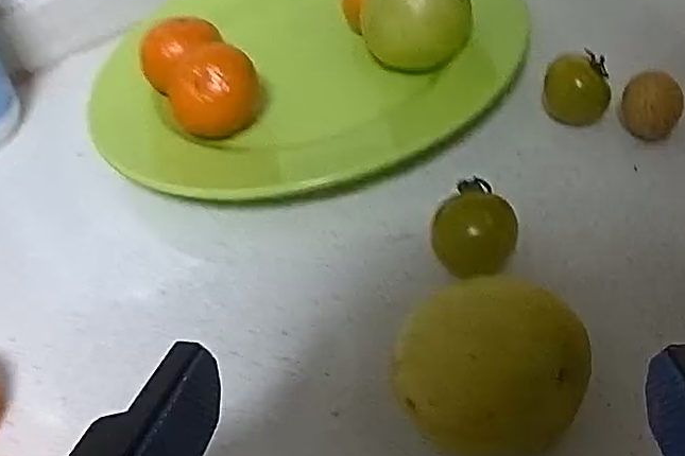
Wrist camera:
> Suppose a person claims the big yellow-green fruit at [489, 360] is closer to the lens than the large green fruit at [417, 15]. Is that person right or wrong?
right
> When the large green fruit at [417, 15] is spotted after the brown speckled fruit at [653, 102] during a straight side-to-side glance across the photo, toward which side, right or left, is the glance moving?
left
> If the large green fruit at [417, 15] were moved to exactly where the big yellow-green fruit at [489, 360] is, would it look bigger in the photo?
yes
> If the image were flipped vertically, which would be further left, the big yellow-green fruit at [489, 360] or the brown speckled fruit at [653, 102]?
the big yellow-green fruit
